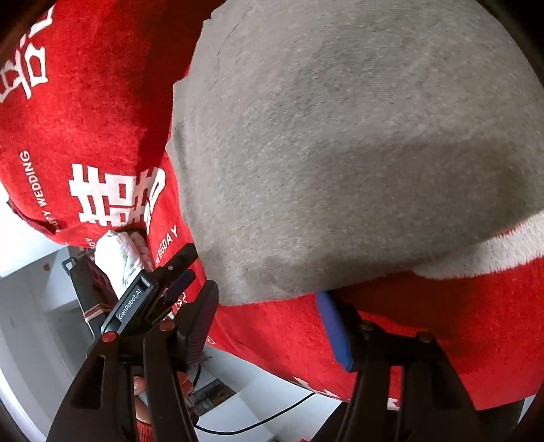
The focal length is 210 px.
Relative to the camera, the spot at column 295, row 378 sits at a depth of 21.2 cm.
Of the spot at column 296, row 381 and the spot at column 433, row 325, the shallower in depth is the spot at column 433, row 325.
The Euclidean distance from the spot at column 433, row 325 to the spot at column 395, row 309 measures 2.6 cm.
